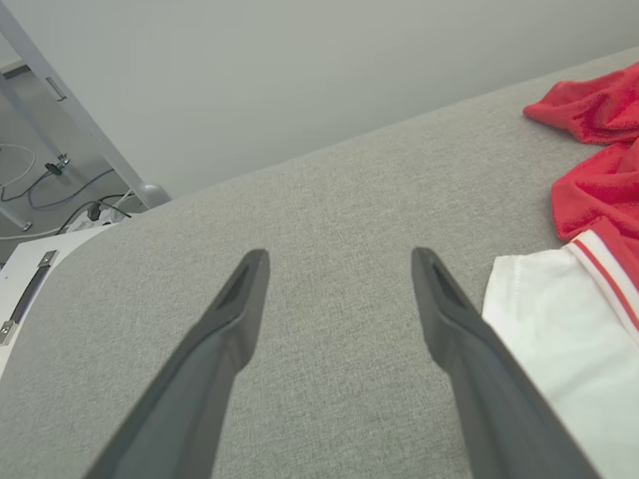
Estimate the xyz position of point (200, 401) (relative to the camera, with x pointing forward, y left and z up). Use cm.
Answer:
(6.6, 2.2, -3.0)

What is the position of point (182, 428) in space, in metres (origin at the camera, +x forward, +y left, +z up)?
(0.062, 0.023, -0.032)

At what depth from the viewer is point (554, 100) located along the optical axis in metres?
0.316

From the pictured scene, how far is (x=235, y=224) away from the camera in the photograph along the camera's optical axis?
34.0 cm

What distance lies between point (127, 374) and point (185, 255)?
0.355 ft

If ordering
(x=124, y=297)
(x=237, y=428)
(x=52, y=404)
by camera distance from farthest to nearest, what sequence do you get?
(x=124, y=297) → (x=52, y=404) → (x=237, y=428)

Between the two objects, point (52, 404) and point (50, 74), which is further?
point (50, 74)

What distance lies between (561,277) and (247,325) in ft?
0.669

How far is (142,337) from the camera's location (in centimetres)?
28.2

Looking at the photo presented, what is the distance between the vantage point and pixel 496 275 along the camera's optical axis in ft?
0.744

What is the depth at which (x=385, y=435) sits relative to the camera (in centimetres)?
19.5

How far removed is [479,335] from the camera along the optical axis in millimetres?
72

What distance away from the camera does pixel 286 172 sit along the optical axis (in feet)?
1.273

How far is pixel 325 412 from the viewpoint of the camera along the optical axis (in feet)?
0.689

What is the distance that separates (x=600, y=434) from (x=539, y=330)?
0.056 meters

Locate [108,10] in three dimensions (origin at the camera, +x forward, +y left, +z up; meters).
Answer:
(0.446, 0.266, 0.290)

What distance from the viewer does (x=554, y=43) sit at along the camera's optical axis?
1.843 feet

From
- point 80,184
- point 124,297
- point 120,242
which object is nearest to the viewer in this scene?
point 124,297

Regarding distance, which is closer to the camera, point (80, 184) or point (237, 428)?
point (237, 428)

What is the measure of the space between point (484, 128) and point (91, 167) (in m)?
1.397

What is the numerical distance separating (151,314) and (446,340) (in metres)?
0.274

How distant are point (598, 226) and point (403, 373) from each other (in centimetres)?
14.7

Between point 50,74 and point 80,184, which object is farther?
point 80,184
